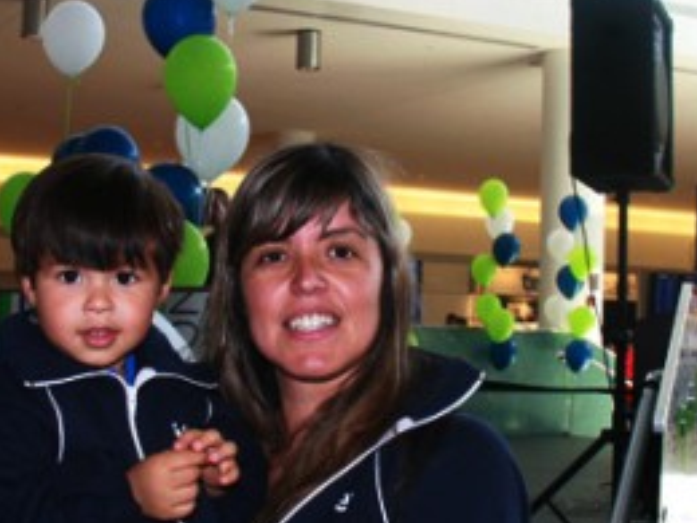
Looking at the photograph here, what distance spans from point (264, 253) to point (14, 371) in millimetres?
268

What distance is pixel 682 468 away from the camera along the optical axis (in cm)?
197

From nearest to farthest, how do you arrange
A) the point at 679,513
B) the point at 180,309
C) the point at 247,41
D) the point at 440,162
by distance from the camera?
the point at 679,513 → the point at 180,309 → the point at 247,41 → the point at 440,162

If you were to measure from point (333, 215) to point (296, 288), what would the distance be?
0.08m

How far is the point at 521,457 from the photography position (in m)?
11.5

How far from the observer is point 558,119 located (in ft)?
36.1

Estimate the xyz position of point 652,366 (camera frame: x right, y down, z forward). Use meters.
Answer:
(0.83, 0.29, 3.57)

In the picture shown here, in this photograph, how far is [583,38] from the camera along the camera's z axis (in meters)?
5.67

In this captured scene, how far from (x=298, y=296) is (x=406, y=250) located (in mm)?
120

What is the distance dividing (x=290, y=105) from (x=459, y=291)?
8.34 meters

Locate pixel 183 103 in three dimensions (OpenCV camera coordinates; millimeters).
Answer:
(-587, -561, 4625)

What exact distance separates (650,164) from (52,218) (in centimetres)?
451

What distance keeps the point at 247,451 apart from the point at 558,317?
1031 cm

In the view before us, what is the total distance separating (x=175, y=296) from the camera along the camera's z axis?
2789 millimetres

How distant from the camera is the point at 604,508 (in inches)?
337

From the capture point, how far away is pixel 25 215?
1.33m

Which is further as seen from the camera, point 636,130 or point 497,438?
point 636,130

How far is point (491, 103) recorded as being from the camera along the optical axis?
43.4 ft

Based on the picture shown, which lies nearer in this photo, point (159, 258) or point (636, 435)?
point (159, 258)

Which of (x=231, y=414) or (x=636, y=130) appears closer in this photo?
(x=231, y=414)

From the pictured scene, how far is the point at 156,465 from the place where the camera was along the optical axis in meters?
1.09

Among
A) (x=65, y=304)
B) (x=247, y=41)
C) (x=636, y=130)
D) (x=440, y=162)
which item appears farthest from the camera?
(x=440, y=162)

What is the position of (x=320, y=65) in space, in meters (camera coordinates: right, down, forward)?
(-0.25, -1.73, 11.59)
